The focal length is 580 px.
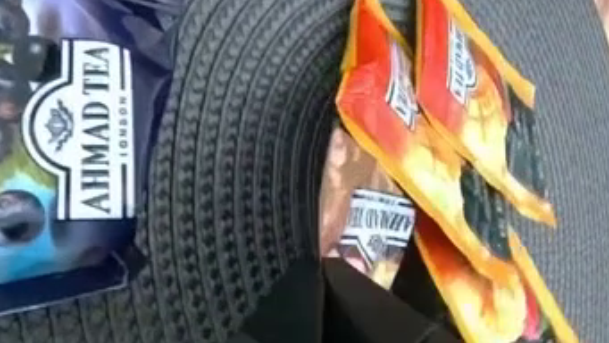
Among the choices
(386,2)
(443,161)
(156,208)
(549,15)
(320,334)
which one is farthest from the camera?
(549,15)

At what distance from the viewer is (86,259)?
9.2cm

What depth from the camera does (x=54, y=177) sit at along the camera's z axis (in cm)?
9.0

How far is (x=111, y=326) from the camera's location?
0.348 ft

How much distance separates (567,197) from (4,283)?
0.230m

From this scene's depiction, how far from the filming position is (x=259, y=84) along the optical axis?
14.0cm

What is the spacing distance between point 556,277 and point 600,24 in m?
0.145

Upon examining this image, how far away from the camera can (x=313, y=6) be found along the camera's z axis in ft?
0.512

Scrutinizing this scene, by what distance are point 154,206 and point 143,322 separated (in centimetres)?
2.3

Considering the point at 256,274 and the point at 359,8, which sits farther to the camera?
the point at 359,8

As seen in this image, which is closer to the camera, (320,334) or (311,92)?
(320,334)

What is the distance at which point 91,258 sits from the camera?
3.63 inches

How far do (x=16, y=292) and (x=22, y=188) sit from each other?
0.016 metres

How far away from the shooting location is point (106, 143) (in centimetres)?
9.6

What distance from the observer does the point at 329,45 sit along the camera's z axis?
0.159 metres

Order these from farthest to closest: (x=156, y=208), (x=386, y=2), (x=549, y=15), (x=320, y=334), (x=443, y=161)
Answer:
(x=549, y=15)
(x=386, y=2)
(x=443, y=161)
(x=156, y=208)
(x=320, y=334)

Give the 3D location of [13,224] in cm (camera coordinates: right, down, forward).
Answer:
(-4.5, 0.8, 8.6)

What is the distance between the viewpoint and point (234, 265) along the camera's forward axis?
0.420 feet

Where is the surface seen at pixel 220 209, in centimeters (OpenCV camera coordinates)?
(-1.9, 0.9, 12.7)

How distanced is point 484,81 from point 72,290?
0.141 meters

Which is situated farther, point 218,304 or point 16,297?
point 218,304

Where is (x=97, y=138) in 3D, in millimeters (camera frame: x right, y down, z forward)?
(-35, -6, 95)
